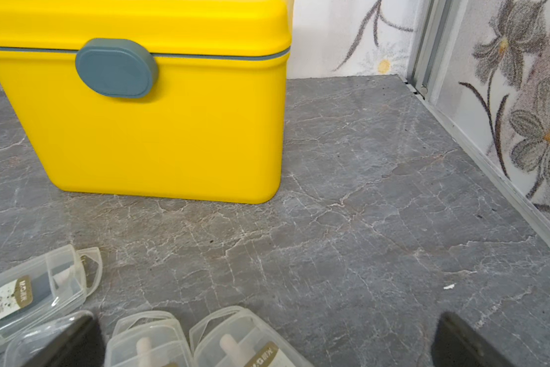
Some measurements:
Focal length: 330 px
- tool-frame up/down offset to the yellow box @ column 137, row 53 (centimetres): up 4.7
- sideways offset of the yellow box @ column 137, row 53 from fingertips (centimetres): left 7.4
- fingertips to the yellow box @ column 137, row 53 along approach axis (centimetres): 13.4
